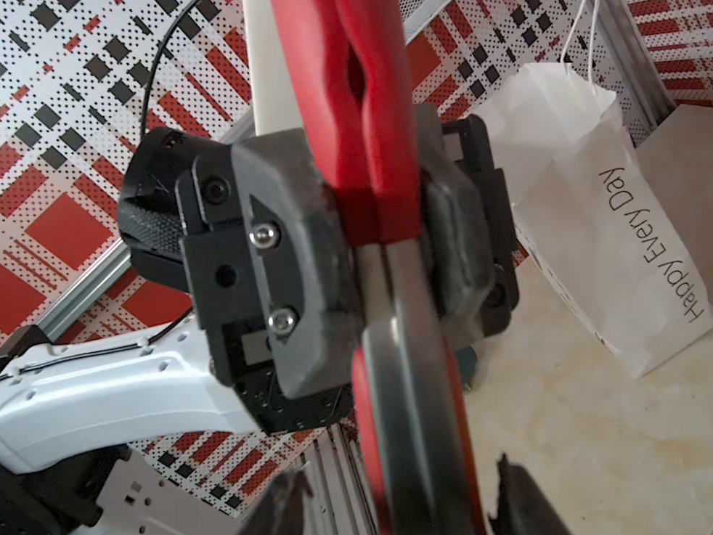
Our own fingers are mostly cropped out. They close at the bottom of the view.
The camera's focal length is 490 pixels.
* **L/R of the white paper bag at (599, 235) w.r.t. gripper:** right
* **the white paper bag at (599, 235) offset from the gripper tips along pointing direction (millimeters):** 341
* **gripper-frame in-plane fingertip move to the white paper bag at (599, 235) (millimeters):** 187 to the right, then 118 down
